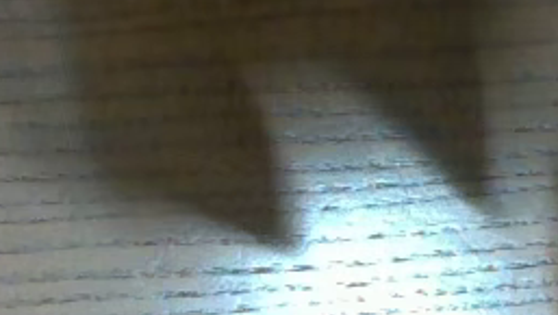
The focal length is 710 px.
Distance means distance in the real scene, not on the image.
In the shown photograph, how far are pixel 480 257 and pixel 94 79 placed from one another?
6.5cm

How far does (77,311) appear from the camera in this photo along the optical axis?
119mm

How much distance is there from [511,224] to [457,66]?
2.9 cm

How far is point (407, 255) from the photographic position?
0.114 meters

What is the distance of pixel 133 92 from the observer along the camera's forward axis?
4.15 inches

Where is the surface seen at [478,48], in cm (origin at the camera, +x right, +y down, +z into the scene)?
(3.0, -1.6, 10.1)

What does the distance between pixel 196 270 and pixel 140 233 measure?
1.0cm

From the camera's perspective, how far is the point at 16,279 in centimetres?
11.7

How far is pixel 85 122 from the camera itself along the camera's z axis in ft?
0.352

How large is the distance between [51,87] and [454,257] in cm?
6.6

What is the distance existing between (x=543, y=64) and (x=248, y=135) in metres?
0.046

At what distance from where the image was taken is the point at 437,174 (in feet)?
0.356

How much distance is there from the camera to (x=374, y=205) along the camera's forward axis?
0.111 metres

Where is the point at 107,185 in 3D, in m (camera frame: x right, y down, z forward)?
(-0.025, 0.004, 0.111)

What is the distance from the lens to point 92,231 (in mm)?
114

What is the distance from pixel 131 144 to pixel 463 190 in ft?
0.166

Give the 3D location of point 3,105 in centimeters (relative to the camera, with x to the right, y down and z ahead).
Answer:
(-3.8, -0.7, 10.7)

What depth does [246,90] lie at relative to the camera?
0.343 feet
